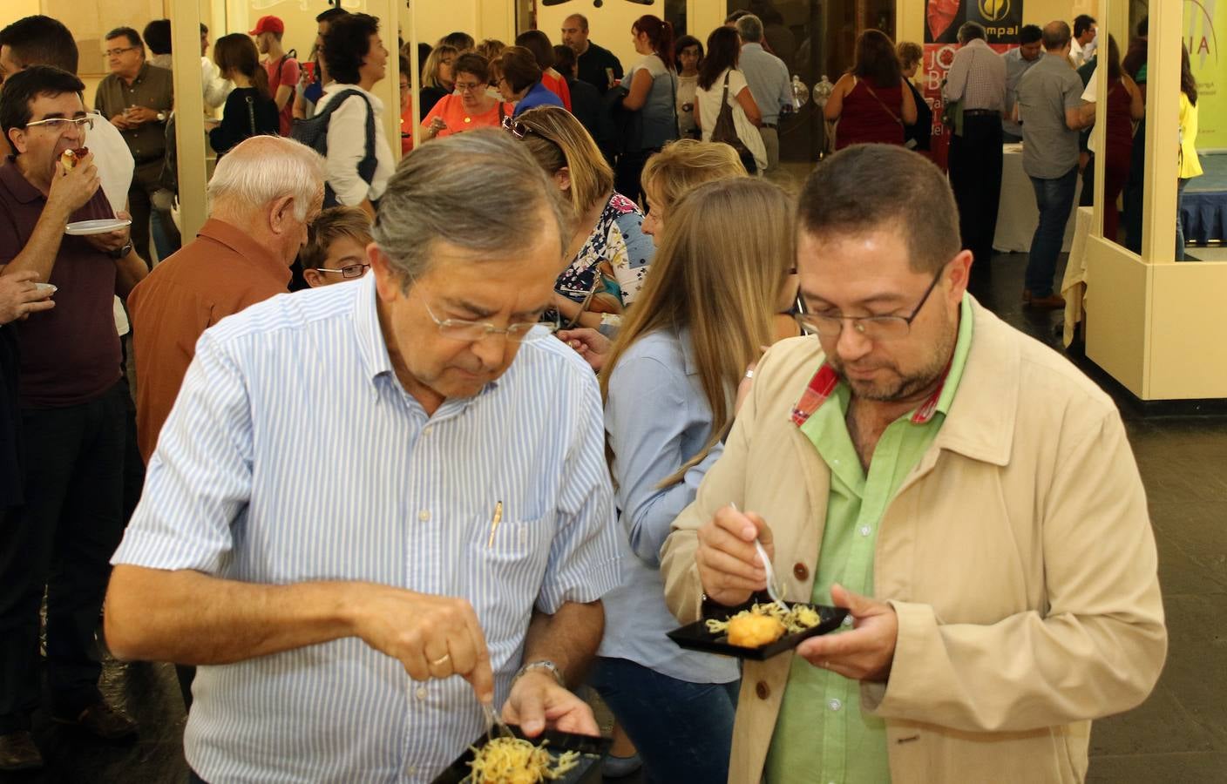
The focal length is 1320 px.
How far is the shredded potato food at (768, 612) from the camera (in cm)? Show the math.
Edge pixels: (705, 620), (820, 618)
Physical span ≈ 16.2 cm
Apparent span = sqrt((820 - 705)^2 + (620 - 618)^2) = 115 px
Distance from the camera = focal length * physical span / apparent span = 1320 * 16.2 / 115 = 185.9 cm
